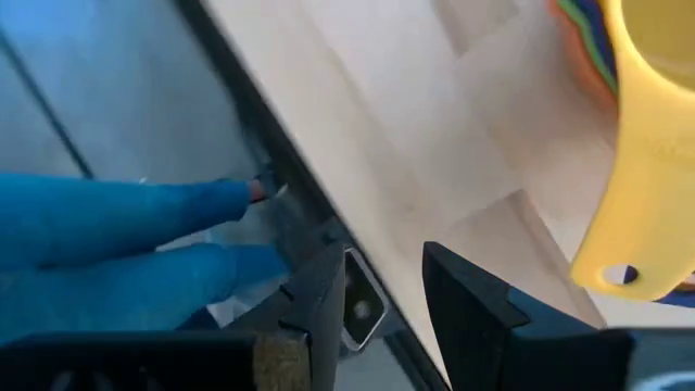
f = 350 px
<question>Under 10 centimeters from my fingertips to the yellow measuring cup? Answer in JSON.</question>
<answer>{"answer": true}</answer>
